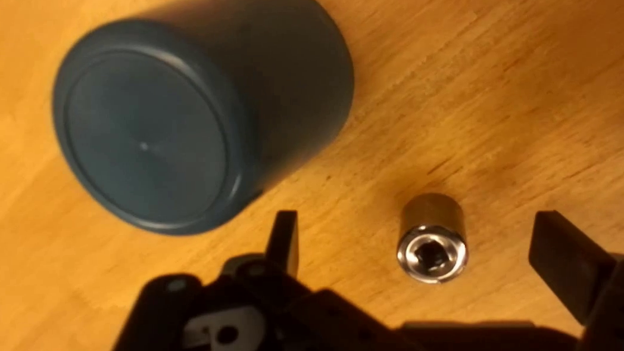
The small shiny socket at [432, 239] lies at roughly 16.0 cm from the camera.
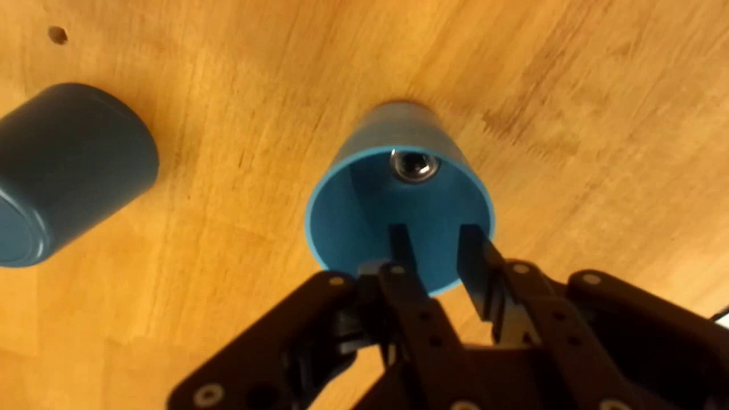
The blue cup at [398, 199] lies at roughly 24.3 cm from the camera.
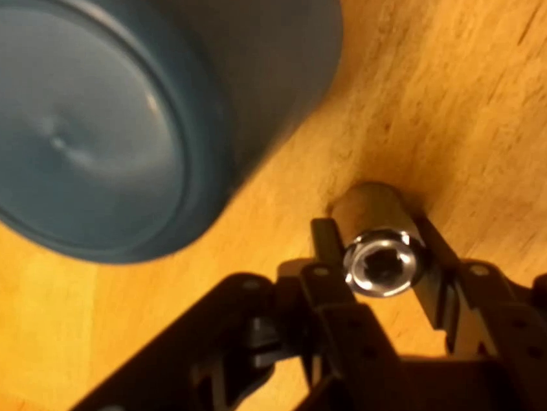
The spot at pixel [39, 157] lies at roughly 8.0 cm from the camera.
